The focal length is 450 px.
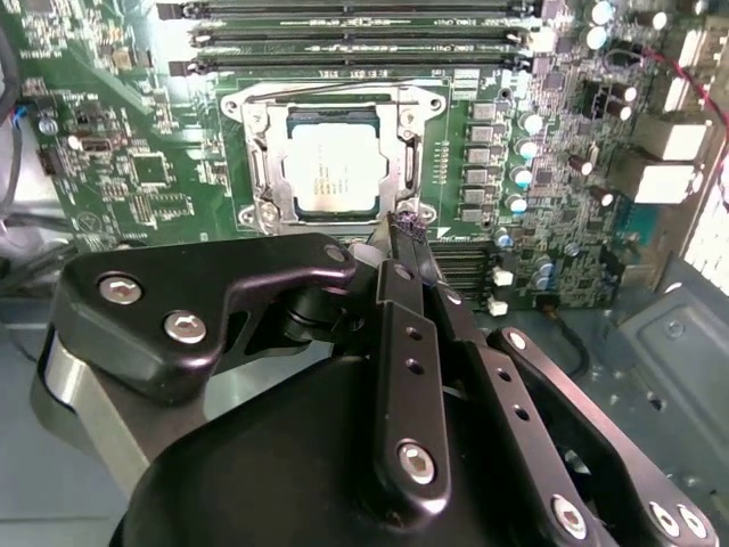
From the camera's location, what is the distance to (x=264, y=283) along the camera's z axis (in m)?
0.095

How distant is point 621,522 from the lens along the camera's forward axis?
8.0 cm

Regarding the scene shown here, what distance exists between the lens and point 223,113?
208 mm

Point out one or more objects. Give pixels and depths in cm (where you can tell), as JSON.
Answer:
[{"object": "thin wire lever", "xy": [330, 84]}, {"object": "cpu cover", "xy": [260, 172], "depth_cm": 21.8}]

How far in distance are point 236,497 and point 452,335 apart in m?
0.065

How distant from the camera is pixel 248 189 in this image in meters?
0.228

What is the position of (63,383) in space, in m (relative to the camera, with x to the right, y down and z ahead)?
(-0.050, 0.019, 0.074)

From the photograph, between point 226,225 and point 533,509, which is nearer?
point 533,509

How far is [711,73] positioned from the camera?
7.38 inches

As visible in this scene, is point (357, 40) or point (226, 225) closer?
point (357, 40)

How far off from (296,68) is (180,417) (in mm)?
169

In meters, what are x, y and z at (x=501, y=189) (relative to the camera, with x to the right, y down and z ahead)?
(0.071, -0.041, 0.230)

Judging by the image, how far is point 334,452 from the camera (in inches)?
2.71

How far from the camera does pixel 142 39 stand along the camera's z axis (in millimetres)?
192

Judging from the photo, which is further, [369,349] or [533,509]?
[369,349]

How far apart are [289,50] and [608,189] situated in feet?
0.552

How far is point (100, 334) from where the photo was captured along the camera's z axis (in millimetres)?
68

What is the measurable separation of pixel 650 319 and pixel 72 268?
8.82 inches
